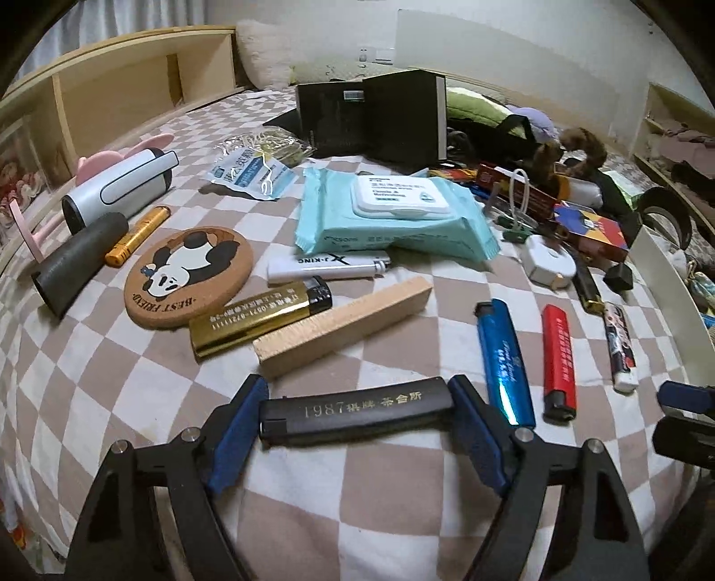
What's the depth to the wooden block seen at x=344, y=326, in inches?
4.8in
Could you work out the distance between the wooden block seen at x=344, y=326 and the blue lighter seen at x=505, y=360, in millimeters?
82mm
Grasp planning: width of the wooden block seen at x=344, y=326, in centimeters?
2.0cm
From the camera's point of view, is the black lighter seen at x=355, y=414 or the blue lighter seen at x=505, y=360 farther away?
The blue lighter
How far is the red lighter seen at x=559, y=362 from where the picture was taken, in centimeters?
11.7cm
